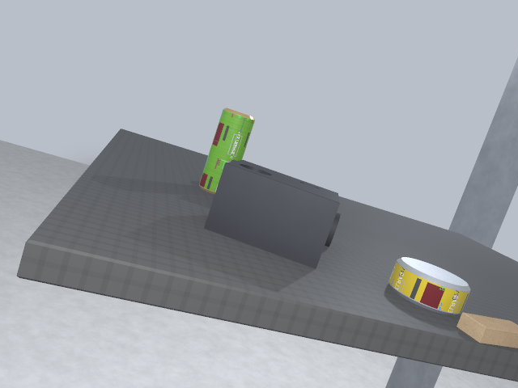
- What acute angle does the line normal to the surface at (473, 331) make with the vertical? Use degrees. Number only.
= 90
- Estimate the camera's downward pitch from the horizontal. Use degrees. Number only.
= 8
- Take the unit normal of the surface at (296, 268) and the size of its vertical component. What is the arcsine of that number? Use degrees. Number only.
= 90
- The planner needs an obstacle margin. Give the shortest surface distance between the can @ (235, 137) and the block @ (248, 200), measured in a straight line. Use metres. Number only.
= 0.12
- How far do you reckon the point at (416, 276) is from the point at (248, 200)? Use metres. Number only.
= 0.20
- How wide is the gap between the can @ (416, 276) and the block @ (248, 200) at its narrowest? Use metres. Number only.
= 0.09
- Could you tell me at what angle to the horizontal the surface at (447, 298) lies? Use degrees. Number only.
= 90
